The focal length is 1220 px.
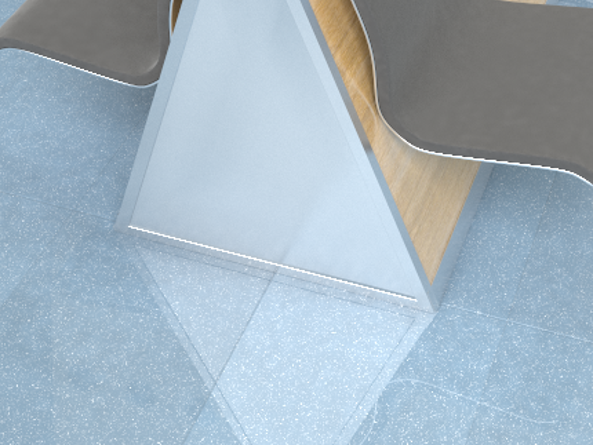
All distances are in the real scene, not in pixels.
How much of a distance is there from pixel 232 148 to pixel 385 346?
0.50 m

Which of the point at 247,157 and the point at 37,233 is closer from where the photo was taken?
the point at 247,157

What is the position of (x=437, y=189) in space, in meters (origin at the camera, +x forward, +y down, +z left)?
(2.53, -0.07, -0.29)

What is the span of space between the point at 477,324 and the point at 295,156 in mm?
511

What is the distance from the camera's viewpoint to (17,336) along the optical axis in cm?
251

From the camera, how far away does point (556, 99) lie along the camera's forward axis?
2322mm

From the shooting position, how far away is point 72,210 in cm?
275

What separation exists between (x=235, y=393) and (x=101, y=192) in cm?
65

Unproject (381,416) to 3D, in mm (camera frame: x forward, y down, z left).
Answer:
(2327, 363, -160)

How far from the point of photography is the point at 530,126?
7.48 feet

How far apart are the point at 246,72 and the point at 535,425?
0.85m

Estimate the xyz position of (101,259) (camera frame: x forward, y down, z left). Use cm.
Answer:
(264, 8, 41)

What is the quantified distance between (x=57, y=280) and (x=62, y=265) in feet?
0.14

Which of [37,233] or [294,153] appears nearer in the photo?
[294,153]

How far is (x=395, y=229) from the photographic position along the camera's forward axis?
2.36 metres

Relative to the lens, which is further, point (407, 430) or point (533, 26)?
point (533, 26)

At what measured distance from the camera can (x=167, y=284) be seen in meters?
2.59

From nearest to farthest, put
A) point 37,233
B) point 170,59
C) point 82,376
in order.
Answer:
point 170,59 → point 82,376 → point 37,233

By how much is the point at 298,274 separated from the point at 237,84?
1.61 feet

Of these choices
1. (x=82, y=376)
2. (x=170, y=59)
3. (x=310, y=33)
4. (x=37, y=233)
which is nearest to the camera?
(x=310, y=33)

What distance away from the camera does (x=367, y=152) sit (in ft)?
7.40

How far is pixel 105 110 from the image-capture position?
118 inches

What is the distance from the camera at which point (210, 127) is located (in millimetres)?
2368
